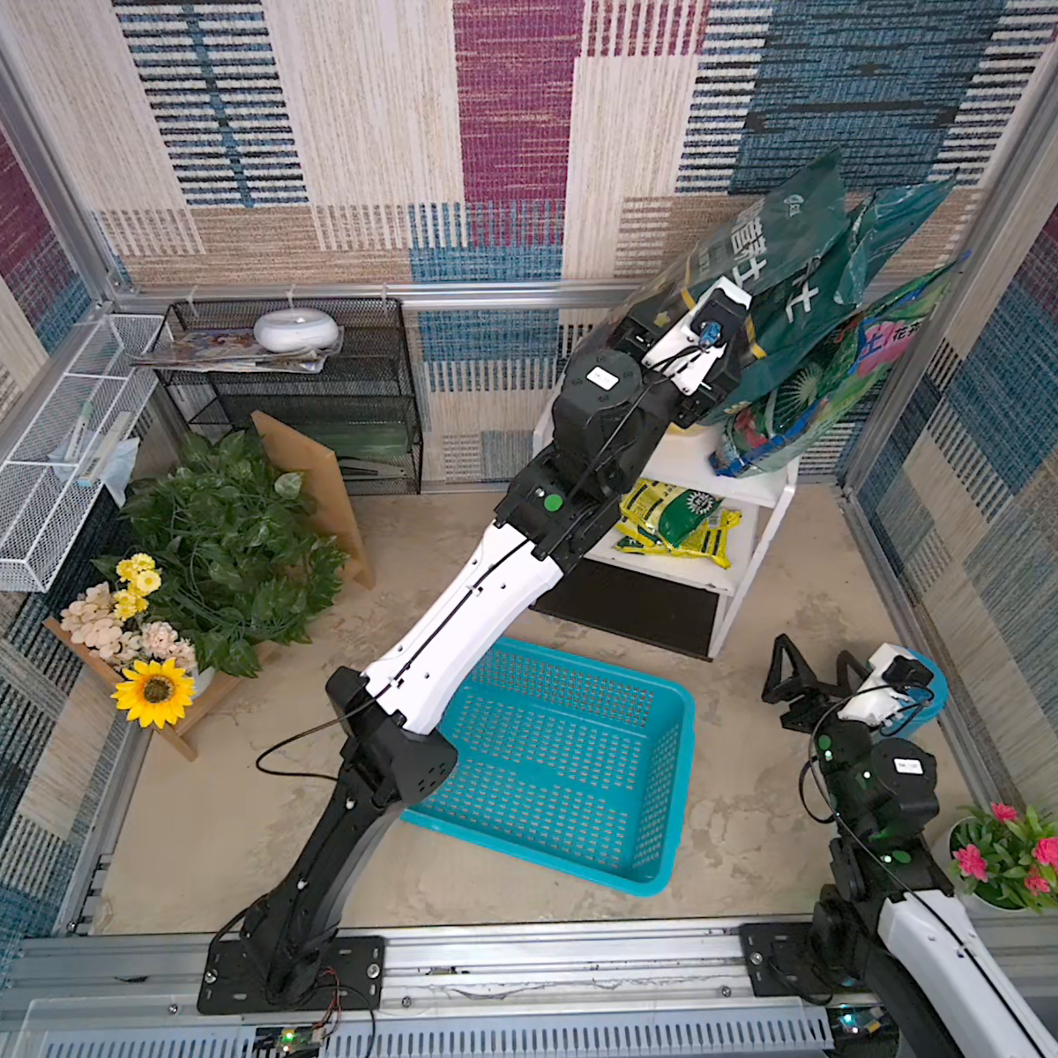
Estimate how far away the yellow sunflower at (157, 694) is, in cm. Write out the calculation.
True size ≈ 7.3 cm
Edge pixels: (132, 669), (182, 719)
Size in pixels = √((182 − 132)² + (719 − 669)²) = 71 px
Focal length ≈ 670 px
Distance = focal length × true size / size in pixels = 670 × 7.3 / 71 = 68.9 cm
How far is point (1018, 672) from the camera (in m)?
0.877
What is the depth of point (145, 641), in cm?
76.6
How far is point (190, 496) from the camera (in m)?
0.868
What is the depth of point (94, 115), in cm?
78.1
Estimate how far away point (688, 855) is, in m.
0.833
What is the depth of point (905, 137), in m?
0.821
